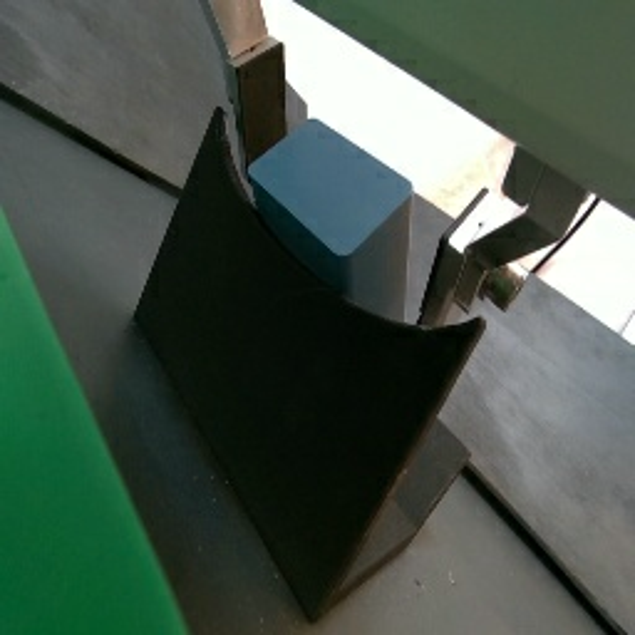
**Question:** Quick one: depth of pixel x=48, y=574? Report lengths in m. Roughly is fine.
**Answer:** Estimated at 0.07 m.

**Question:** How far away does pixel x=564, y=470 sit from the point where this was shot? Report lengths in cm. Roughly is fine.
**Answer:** The depth is 29 cm.

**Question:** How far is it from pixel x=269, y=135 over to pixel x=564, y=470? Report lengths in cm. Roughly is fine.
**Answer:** Looks like 29 cm.

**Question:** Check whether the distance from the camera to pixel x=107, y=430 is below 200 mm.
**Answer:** Yes.

